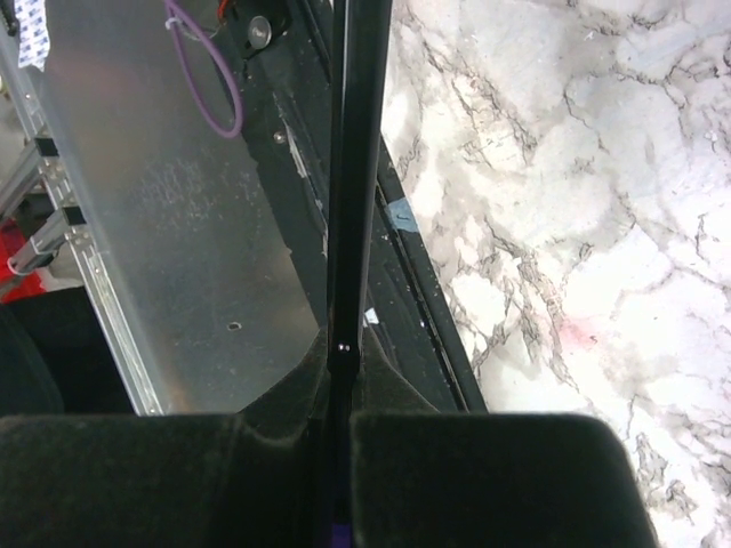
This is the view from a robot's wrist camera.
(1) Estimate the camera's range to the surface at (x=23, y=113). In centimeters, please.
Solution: 73
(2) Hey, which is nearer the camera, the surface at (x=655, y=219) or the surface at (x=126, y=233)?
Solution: surface at (x=655, y=219)
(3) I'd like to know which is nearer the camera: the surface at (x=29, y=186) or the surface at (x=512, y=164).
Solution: surface at (x=512, y=164)
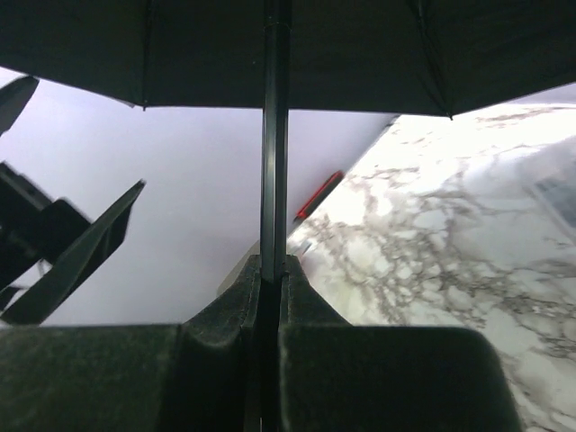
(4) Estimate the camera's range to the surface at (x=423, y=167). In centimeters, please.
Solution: 64
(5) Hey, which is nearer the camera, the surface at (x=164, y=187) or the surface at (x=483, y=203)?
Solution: surface at (x=483, y=203)
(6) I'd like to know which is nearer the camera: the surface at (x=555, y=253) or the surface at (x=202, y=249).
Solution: surface at (x=555, y=253)
